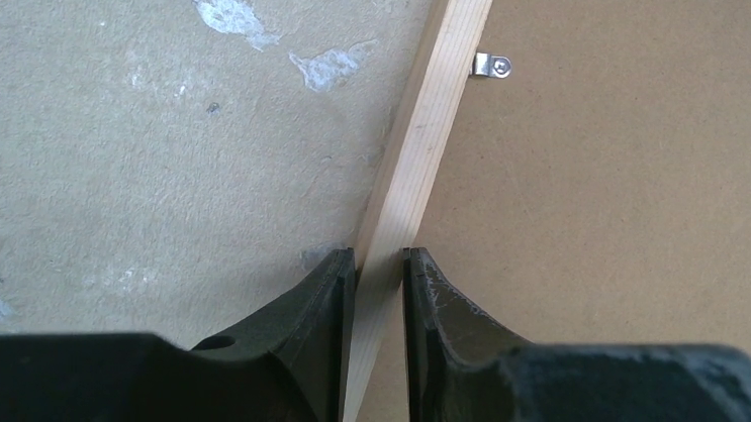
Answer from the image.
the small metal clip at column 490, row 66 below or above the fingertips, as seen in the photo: above
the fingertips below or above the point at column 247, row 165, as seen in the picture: below
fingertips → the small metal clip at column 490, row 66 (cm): 8
